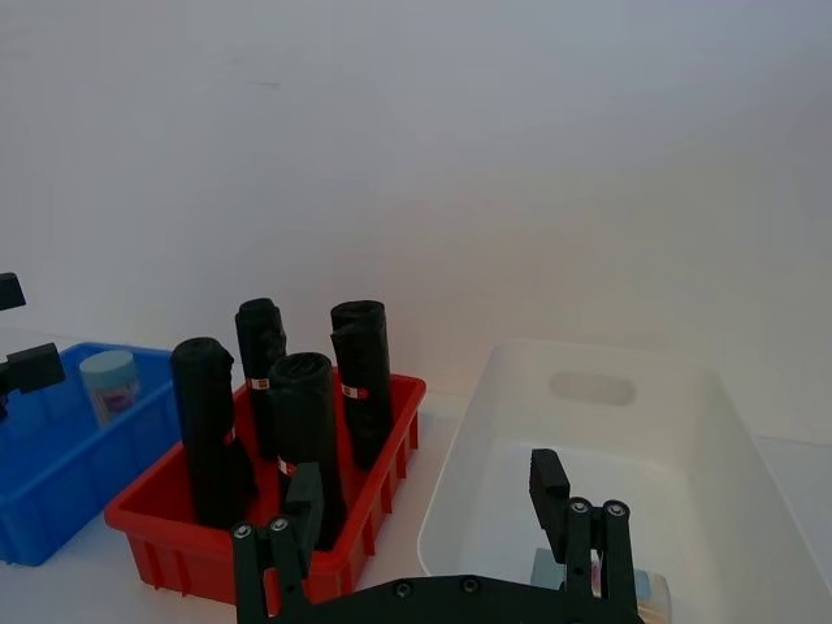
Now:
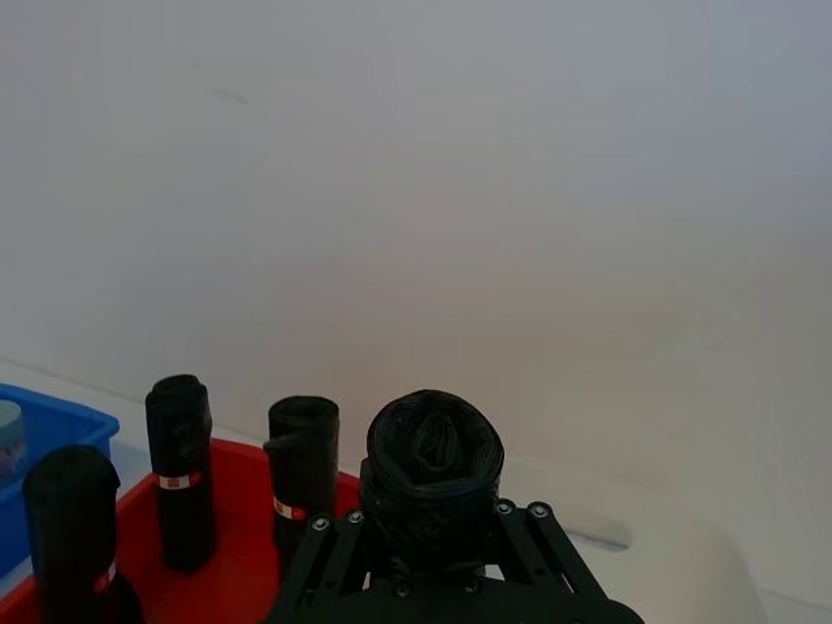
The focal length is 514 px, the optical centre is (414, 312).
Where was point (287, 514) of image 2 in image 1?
[354, 394]
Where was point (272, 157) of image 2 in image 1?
[303, 127]
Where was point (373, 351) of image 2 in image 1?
[405, 279]
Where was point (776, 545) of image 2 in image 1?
[762, 392]
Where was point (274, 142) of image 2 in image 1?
[304, 114]
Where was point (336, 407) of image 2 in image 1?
[381, 304]
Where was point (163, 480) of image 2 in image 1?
[254, 382]
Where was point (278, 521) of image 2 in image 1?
[347, 404]
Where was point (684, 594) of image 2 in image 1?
[680, 426]
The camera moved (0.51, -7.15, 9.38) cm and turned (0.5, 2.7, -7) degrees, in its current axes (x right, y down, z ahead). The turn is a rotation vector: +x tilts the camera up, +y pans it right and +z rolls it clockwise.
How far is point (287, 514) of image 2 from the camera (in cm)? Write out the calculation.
Same point in image 1: (354, 394)
Lens distortion: small
With the camera's turn undone = (354, 394) rotated by (-0.5, -2.7, 7) degrees = (319, 390)
Parallax in y = 390 − 514 = -124 px
Pixels from centre = 390 − 312 = 78 px
Depth = (focal length × move down − pixels from centre × move ahead) ÷ parallax = (514 × (-7.15) − 78 × 9.38) ÷ (-124) = (-3675.1 − 731.64) ÷ (-124) = -4406.74 ÷ (-124) = 35.5 cm
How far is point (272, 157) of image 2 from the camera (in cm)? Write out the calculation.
Same point in image 1: (303, 127)
Lens distortion: small
With the camera's turn undone = (303, 127) rotated by (-0.5, -2.7, 7) degrees = (301, 116)
Parallax in y = 116 − 157 = -41 px
Pixels from centre = 116 − 312 = -196 px
Depth = (focal length × move down − pixels from centre × move ahead) ÷ parallax = (514 × (-7.15) − (-196) × 9.38) ÷ (-41) = (-3675.1 − (-1838.48)) ÷ (-41) = -1836.62 ÷ (-41) = 44.8 cm
